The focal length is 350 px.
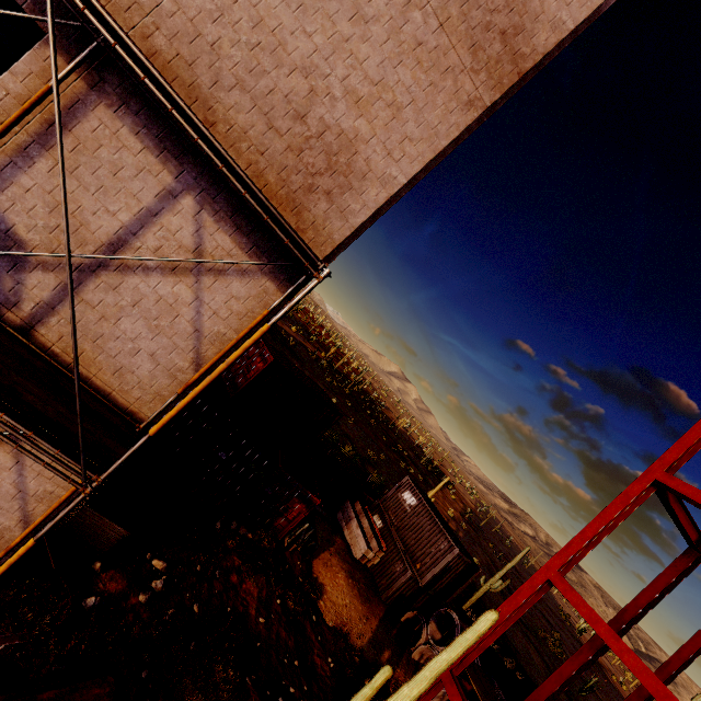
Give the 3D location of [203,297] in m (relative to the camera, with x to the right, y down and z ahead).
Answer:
(-2.45, -0.88, 5.82)

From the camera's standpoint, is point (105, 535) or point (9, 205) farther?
point (105, 535)

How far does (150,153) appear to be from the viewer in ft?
17.1

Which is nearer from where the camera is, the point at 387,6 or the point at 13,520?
the point at 387,6

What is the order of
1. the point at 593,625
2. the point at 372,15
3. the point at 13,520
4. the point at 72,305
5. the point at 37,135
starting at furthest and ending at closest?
the point at 593,625
the point at 13,520
the point at 372,15
the point at 37,135
the point at 72,305

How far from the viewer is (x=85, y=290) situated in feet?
17.8

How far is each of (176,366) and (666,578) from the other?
50.7 ft

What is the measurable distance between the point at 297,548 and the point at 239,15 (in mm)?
17322

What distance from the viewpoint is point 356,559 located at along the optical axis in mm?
19234

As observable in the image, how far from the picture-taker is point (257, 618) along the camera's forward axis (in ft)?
36.1

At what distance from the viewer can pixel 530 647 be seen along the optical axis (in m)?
52.6

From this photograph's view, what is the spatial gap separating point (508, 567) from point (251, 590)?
35.6 meters

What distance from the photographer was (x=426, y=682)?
7.55m

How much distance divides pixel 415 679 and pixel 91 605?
23.8 ft

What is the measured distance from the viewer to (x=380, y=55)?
5.58 metres

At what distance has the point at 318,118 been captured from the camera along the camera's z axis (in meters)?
5.59

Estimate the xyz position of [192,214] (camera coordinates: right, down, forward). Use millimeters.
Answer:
(-2487, -2143, 5508)

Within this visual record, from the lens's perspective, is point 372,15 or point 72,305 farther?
point 372,15

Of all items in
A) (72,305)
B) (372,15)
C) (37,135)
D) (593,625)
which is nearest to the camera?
(72,305)

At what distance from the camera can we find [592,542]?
386 inches

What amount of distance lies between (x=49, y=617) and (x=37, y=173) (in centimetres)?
778

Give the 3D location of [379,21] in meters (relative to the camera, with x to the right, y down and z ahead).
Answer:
(0.45, -5.13, 5.46)

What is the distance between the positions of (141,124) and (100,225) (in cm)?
159
